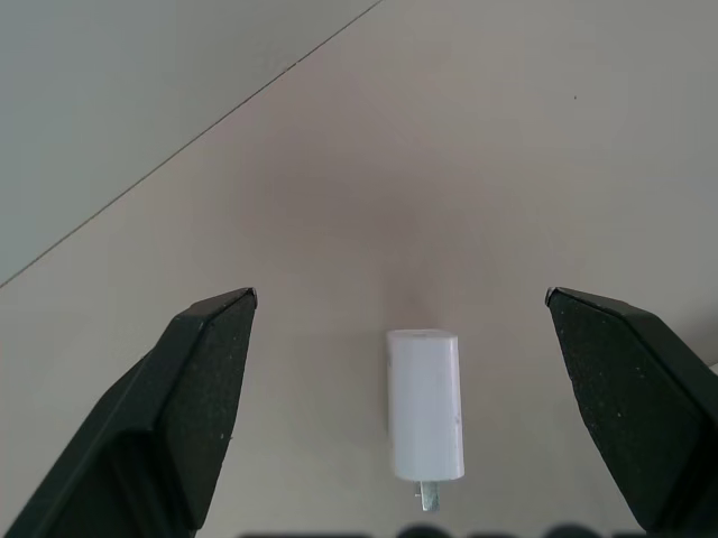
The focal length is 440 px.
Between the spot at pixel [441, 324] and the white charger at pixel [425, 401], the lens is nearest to the white charger at pixel [425, 401].
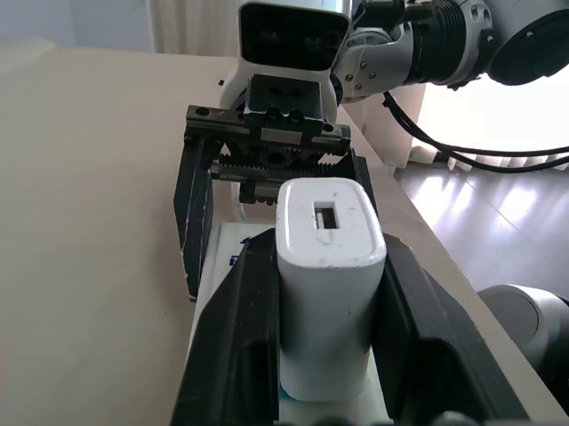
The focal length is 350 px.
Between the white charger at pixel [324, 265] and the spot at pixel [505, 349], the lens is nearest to the white charger at pixel [324, 265].
